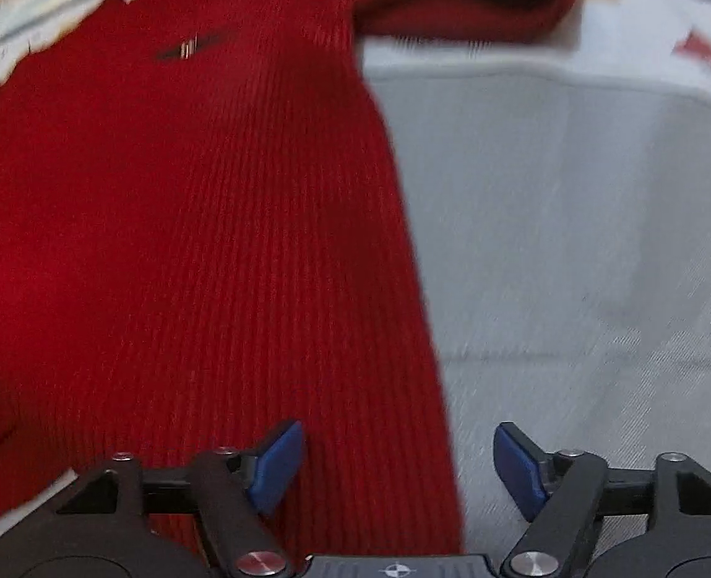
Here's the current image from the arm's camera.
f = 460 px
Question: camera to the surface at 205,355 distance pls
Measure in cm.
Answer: Approx. 16.7 centimeters.

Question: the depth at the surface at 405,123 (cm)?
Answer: Approx. 20.7 centimeters.

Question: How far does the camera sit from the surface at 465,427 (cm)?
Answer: Approx. 15.1 centimeters.

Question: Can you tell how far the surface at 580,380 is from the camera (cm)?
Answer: Approx. 15.0 centimeters.

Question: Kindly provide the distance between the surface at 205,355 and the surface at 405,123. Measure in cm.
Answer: Approx. 13.5 centimeters.

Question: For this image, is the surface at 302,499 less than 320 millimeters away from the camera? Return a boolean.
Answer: True

